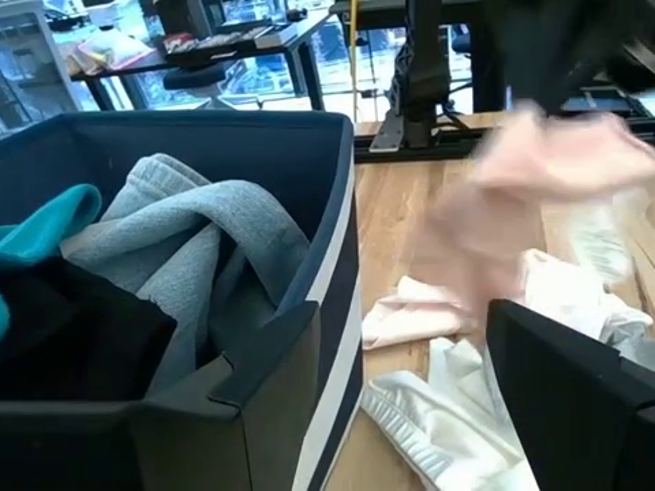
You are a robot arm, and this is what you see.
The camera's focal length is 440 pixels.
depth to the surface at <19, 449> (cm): 3.8
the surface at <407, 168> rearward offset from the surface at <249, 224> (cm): 66.1
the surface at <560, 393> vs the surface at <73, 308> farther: surface at <73, 308>
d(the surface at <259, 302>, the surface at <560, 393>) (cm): 19.0
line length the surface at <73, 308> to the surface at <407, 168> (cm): 76.6
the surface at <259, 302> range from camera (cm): 24.4
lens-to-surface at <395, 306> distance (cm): 51.2
